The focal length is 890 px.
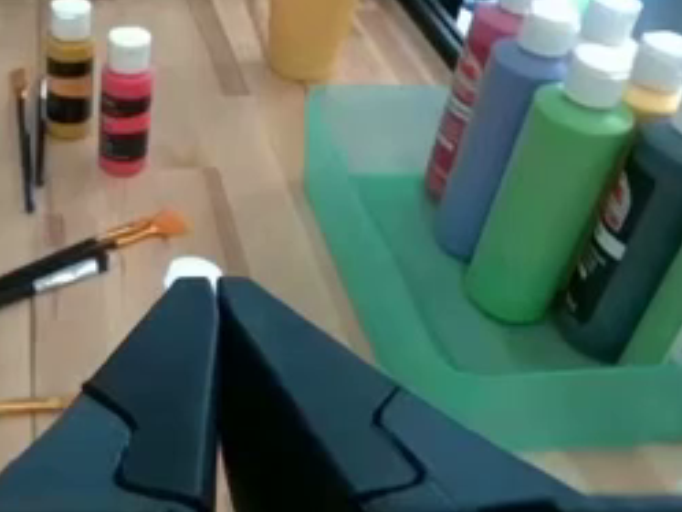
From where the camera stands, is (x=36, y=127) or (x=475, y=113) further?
(x=36, y=127)

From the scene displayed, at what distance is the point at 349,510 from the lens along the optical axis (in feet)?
0.214

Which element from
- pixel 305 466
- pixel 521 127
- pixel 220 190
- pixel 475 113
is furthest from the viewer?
pixel 220 190

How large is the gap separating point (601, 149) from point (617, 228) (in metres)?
0.045

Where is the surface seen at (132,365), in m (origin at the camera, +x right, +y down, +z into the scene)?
(-0.019, 0.010, 0.079)

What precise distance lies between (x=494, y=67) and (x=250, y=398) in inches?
17.71

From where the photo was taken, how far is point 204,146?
24.55 inches

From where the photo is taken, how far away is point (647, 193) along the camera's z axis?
474 mm

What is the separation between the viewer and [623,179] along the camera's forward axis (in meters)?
0.486

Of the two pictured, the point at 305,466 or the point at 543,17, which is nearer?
the point at 305,466

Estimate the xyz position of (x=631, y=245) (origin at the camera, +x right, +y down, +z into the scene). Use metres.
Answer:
(0.141, -0.007, 0.489)

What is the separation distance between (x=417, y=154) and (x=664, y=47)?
19.0 cm

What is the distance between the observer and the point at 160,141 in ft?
2.030

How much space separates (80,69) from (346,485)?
1.802 feet

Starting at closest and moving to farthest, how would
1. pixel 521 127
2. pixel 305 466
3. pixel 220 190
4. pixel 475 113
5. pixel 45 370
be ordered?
pixel 305 466, pixel 45 370, pixel 521 127, pixel 475 113, pixel 220 190

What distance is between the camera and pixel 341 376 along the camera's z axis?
0.264 ft

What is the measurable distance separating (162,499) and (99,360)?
0.414 metres

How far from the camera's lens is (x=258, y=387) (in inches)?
3.36

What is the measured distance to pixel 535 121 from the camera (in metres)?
0.478

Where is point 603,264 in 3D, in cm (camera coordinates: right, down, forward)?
(13.3, 0.3, 50.6)

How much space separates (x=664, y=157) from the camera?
462 mm

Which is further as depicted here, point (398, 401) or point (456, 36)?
point (456, 36)
